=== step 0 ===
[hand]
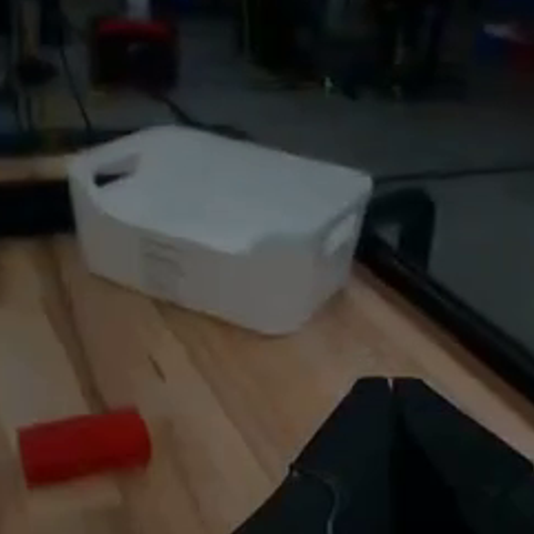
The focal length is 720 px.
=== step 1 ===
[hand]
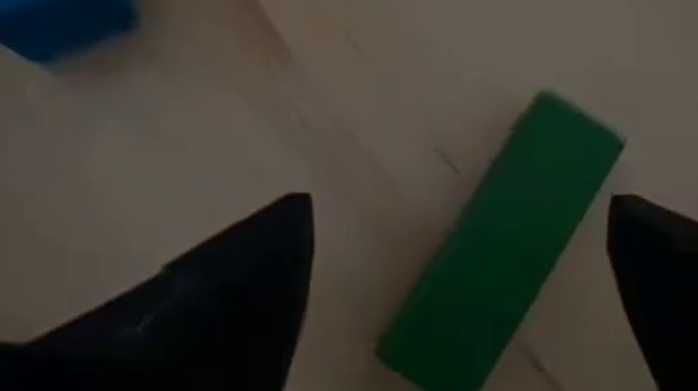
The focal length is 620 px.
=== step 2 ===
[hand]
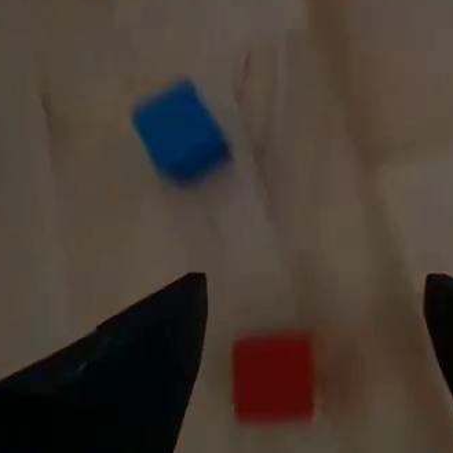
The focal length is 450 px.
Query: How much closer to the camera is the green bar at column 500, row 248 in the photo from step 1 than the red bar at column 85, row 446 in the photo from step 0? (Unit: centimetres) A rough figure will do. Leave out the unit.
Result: 21
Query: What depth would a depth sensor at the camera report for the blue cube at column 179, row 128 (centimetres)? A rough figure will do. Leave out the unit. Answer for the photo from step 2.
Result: 18
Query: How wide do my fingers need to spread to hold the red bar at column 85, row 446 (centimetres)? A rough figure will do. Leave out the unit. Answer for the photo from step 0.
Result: 3
